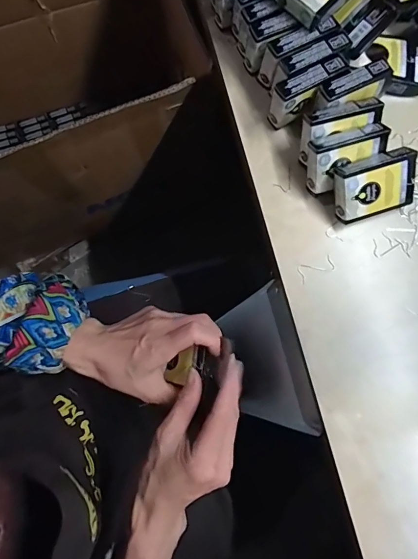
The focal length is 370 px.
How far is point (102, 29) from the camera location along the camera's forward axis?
69.4 cm

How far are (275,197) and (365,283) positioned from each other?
12.3cm

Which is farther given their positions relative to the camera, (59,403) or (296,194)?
(59,403)

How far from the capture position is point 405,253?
0.373m

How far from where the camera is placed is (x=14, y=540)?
0.294m

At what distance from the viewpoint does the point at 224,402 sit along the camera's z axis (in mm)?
313

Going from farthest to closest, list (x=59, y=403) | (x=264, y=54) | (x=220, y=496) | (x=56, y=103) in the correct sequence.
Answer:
(x=56, y=103) → (x=220, y=496) → (x=59, y=403) → (x=264, y=54)

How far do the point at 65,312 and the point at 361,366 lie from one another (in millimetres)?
290

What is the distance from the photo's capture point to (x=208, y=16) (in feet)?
1.306

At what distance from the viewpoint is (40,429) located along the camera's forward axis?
0.375 meters

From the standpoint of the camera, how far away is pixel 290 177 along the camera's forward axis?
37.8 cm

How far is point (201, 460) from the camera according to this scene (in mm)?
303

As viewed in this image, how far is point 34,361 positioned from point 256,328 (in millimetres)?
221

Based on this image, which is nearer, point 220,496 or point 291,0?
point 291,0

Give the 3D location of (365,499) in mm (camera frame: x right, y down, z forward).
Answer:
(137, 188, 352)

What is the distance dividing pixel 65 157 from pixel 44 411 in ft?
1.029

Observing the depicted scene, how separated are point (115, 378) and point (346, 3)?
43.4cm

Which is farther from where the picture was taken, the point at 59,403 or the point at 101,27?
the point at 101,27

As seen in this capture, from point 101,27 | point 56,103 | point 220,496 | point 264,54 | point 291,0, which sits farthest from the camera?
point 56,103

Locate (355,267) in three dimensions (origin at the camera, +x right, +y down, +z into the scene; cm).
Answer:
(14.5, -1.4, 37.1)

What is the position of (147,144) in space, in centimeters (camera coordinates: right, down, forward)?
(-9.7, -21.1, 55.0)

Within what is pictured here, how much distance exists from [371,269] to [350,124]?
5.62 inches

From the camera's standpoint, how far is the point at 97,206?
69.3 centimetres
